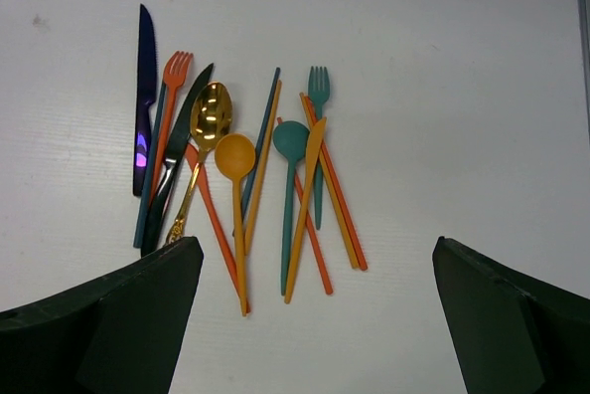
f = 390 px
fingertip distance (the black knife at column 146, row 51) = 36.1 centimeters
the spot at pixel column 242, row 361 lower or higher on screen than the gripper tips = lower
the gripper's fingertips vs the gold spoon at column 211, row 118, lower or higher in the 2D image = lower
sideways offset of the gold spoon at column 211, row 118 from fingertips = left 10.2 centimeters
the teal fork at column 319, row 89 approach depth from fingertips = 26.8 centimeters
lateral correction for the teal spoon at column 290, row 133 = left
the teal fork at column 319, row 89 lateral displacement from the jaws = right 0.3 centimeters
